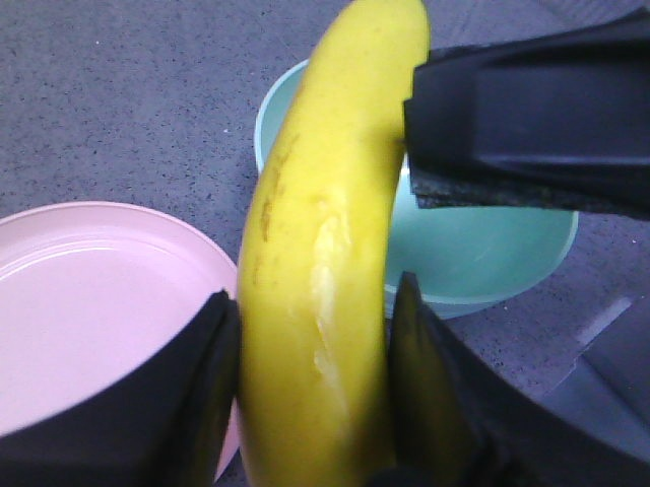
> Measure the straight-line distance from the spot at pixel column 39, row 27 to the banana seen at column 316, row 255. A rough figure will do.
45 centimeters
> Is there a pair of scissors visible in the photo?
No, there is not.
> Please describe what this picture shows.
A yellow banana is held up close to the camera by dark gripper fingers, with a pink round dish and a teal bowl on a dark speckled surface behind it.
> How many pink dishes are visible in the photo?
One pink dish.
> what depth is the spot at pixel column 411, row 135 at
A rough figure will do.
11 centimeters
> Which of the two, the spot at pixel column 39, row 27 or the banana seen at column 316, row 255, is further from the camera?
The spot at pixel column 39, row 27
